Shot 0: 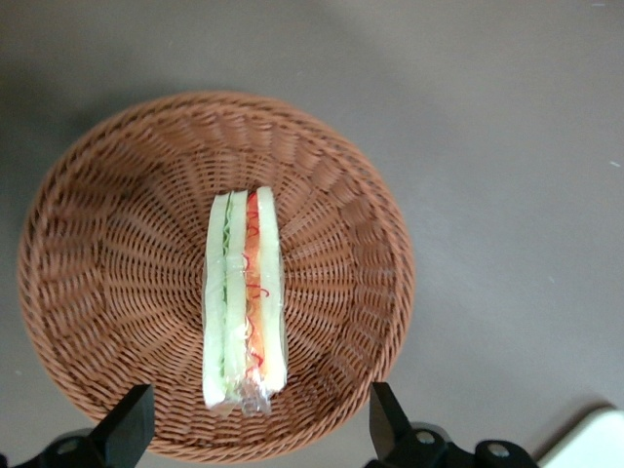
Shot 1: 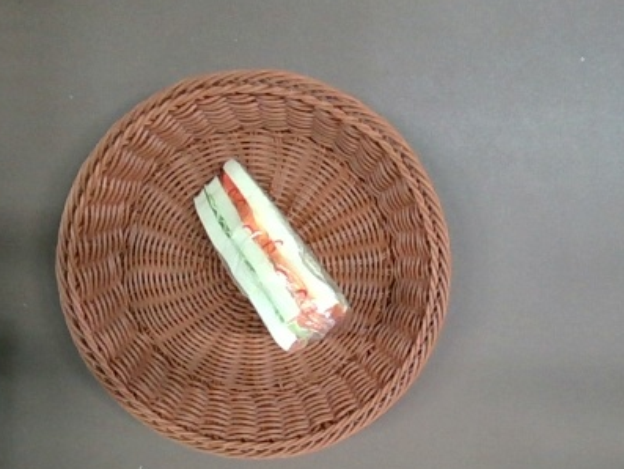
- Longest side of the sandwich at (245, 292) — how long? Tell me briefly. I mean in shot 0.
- Estimated 158 millimeters.
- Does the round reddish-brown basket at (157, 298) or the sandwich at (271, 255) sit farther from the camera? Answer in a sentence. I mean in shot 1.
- The more distant is the round reddish-brown basket.
